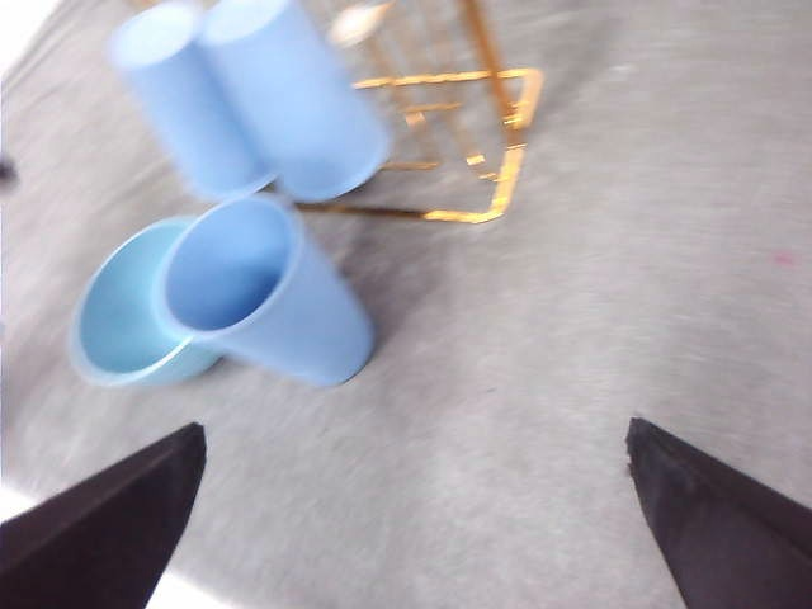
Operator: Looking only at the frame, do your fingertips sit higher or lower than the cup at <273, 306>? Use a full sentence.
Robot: In the frame, the fingertips appear lower than the cup at <273, 306>.
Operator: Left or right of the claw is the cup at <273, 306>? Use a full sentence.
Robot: The cup at <273, 306> is positioned to the gripper's left.
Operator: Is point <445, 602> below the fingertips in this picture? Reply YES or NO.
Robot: YES.
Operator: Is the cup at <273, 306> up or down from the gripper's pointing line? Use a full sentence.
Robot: In gripper coordinates, pointing straight at the cup at <273, 306> requires the gripper to move down.
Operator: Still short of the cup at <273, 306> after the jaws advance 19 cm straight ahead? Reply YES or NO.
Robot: NO
